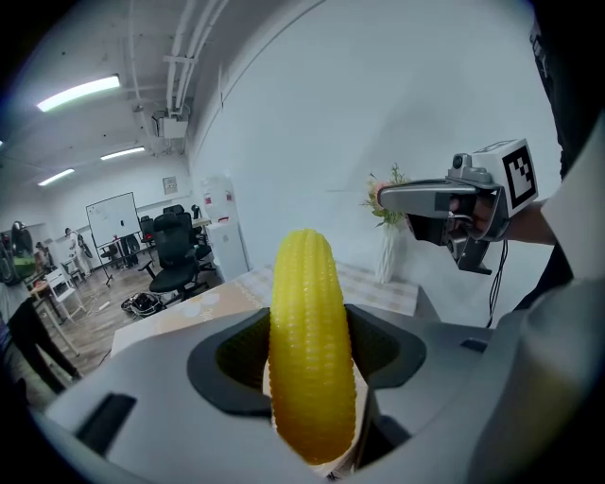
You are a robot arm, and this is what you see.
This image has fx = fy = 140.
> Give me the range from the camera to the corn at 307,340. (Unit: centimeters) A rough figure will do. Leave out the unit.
7
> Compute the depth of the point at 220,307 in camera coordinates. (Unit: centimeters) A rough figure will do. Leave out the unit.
40
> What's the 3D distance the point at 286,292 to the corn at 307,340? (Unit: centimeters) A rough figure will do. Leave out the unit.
4
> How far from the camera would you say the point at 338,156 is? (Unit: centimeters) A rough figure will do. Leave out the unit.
50
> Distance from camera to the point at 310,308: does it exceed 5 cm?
yes
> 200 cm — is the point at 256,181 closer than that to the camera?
yes
